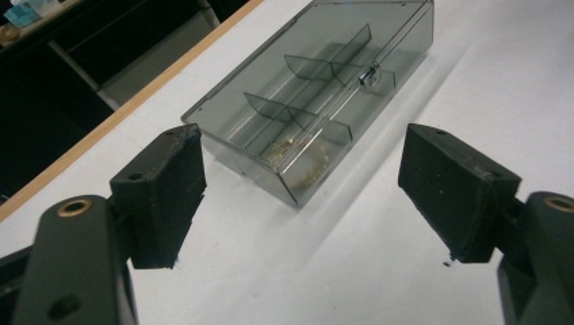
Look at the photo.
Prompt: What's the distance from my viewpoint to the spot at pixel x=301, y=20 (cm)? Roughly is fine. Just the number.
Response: 29

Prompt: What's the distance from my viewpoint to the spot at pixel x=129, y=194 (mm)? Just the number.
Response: 73

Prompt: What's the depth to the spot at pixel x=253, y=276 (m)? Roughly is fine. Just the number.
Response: 0.18

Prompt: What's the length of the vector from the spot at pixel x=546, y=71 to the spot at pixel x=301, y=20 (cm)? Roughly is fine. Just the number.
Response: 20

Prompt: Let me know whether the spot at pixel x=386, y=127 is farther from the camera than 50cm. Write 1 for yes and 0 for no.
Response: 0

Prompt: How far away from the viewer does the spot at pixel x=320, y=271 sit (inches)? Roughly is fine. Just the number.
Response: 7

